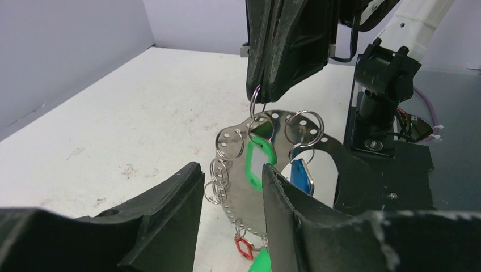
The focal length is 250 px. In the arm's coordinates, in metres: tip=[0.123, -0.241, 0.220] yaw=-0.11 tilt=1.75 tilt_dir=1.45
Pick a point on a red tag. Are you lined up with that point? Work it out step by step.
Red tag: at (244, 246)
Spot straight below the gripper: below the picture
Gap right in the picture ≈ -0.002 m
Gap up in the picture ≈ 0.052 m
Picture right, in the arm's axes = (cos(yaw), sin(yaw)) = (cos(-0.11), sin(-0.11)) = (0.994, -0.110)
Picture up, in the arm's axes = (-sin(yaw), cos(yaw)) = (0.110, 0.994)
Move = gap right · picture right + gap up · picture up = -0.002 · (0.994, -0.110) + 0.052 · (0.110, 0.994) = (0.004, 0.052) m
Goal = tip + move = (0.123, -0.241) + (0.004, 0.052) = (0.127, -0.189) m
Distance to move = √(0.004² + 0.052²) = 0.052 m
Lined up (within 0.02 m)? 0.052 ≥ 0.02, so no
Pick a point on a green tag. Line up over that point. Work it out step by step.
Green tag: at (261, 154)
Spot straight below the gripper: below the picture
Gap right in the picture ≈ 0.019 m
Gap up in the picture ≈ 0.016 m
Picture right, in the arm's axes = (cos(yaw), sin(yaw)) = (cos(-0.11), sin(-0.11)) = (0.994, -0.110)
Picture up, in the arm's axes = (-sin(yaw), cos(yaw)) = (0.110, 0.994)
Move = gap right · picture right + gap up · picture up = 0.019 · (0.994, -0.110) + 0.016 · (0.110, 0.994) = (0.021, 0.014) m
Goal = tip + move = (0.123, -0.241) + (0.021, 0.014) = (0.144, -0.227) m
Distance to move = √(0.021² + 0.014²) = 0.025 m
Lined up already (within 0.02 m)? 0.025 ≥ 0.02, so no
